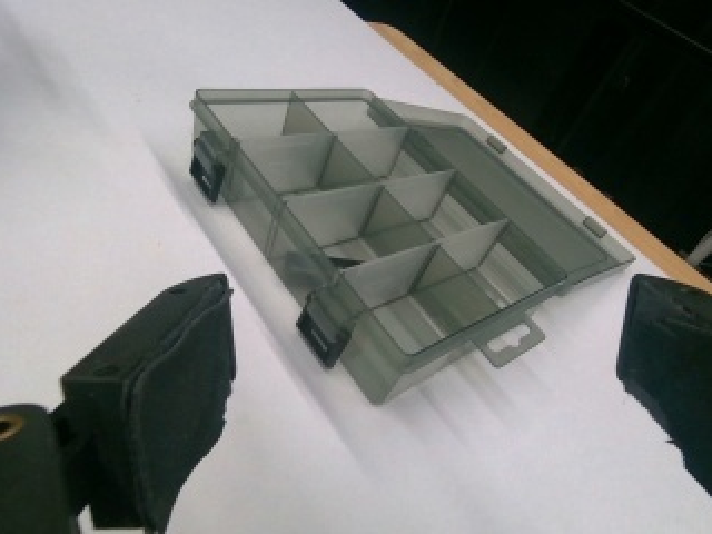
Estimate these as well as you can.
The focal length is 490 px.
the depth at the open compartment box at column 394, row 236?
about 26.8 centimetres

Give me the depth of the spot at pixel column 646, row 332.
about 8.3 centimetres

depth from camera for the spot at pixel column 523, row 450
about 22.4 centimetres

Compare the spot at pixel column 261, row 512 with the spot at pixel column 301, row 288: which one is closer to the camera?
the spot at pixel column 261, row 512

